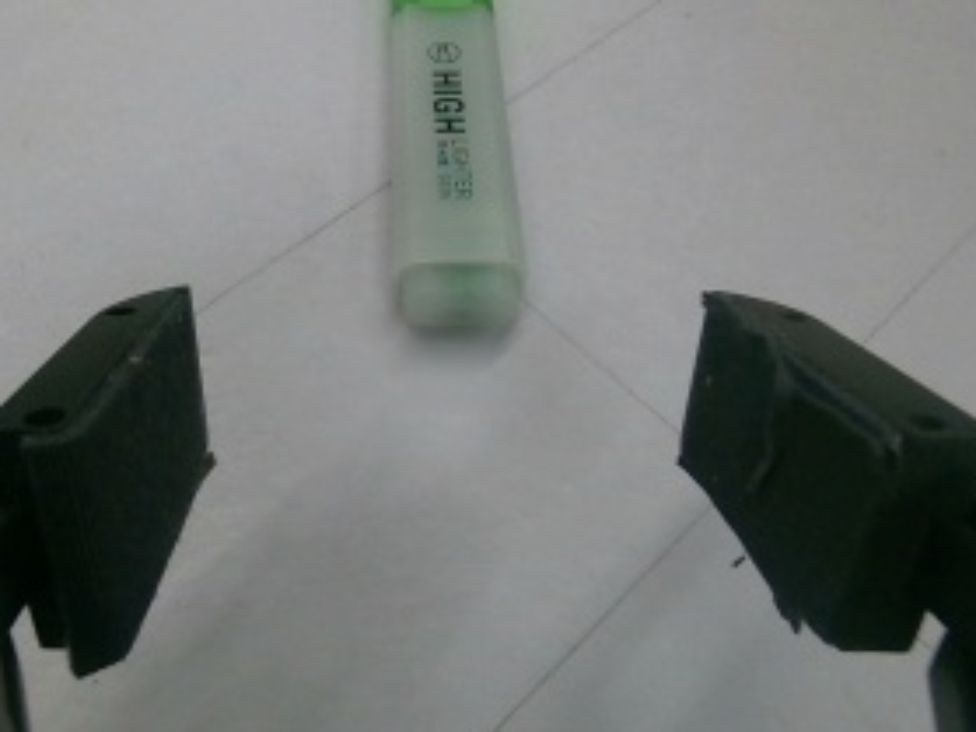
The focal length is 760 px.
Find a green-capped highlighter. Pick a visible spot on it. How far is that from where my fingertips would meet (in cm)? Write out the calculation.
Where the fingertips would meet: pixel (429, 380), depth ~ 10.8 cm
Green-capped highlighter: pixel (453, 215), depth ~ 14.6 cm
Forward = object depth - fingertip depth = 14.6 - 10.8 = 3.8 cm
Right of the fingertips ~ 0.6 cm
Down from the fingertips ~ -3.3 cm
Distance = sqrt(forward**2 + right**2 + down**2) = sqrt(3.8**2 + 0.6**2 + (-3.3)**2) = 5.1 cm
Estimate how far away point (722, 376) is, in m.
0.099
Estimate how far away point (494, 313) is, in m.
0.142
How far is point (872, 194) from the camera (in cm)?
16.7
